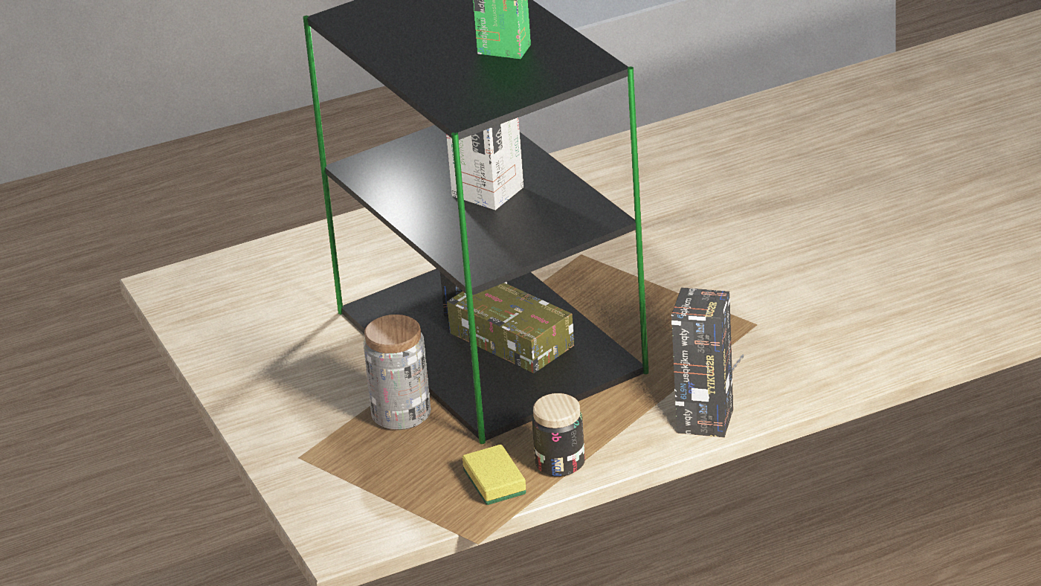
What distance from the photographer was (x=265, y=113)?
6.72 meters

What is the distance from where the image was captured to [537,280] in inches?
178.86

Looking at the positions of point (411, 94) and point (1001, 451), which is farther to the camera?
point (1001, 451)

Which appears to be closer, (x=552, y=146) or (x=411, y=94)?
(x=411, y=94)

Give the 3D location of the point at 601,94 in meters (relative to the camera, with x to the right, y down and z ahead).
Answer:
(0.147, -0.357, 5.490)

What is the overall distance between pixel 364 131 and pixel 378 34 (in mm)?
2452

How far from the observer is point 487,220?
4.24m

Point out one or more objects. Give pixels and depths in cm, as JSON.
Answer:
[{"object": "jar", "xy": [396, 372], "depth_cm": 420.9}]

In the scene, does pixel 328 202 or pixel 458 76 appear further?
pixel 328 202

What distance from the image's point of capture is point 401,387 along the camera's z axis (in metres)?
4.22

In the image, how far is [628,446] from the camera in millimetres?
4206

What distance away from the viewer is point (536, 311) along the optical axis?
14.349ft

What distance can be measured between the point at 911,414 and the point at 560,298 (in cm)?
135.1

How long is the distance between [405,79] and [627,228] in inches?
14.89

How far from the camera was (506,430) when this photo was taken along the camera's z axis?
4.25 meters

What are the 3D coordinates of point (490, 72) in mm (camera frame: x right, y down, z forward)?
(-40, -295, 4086)

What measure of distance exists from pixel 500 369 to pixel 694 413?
1.042 ft

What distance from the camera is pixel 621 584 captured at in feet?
17.38
